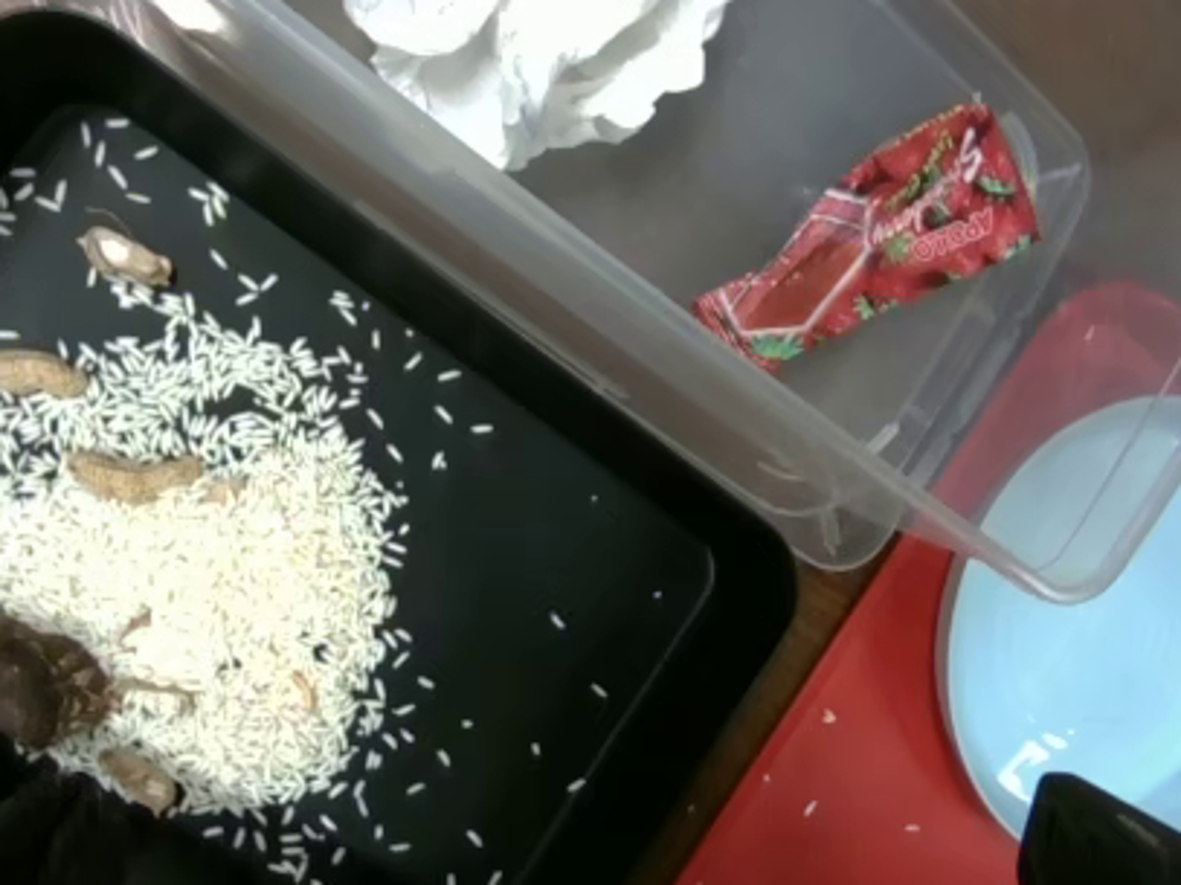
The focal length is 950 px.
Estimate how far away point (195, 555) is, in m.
0.279
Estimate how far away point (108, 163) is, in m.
0.264
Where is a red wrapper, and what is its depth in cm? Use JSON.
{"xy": [924, 221], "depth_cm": 31.9}
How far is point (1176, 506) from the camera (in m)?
0.377
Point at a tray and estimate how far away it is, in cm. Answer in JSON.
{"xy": [575, 529], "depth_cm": 31.2}
